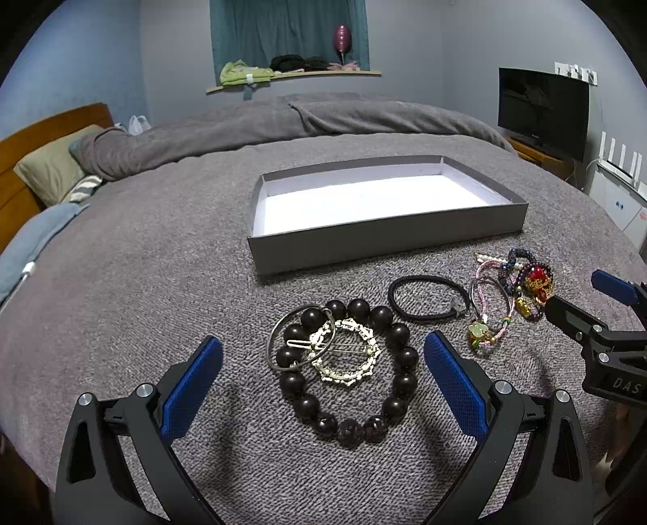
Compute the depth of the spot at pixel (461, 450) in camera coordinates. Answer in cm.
About 9 centimetres.

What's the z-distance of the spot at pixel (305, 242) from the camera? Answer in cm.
About 18 centimetres.

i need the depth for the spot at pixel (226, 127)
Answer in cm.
About 72 centimetres.

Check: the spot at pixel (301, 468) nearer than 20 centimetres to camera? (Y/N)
Y.

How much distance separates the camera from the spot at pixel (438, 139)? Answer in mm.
About 623 millimetres.

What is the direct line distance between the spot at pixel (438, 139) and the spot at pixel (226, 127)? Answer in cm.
About 70 centimetres.

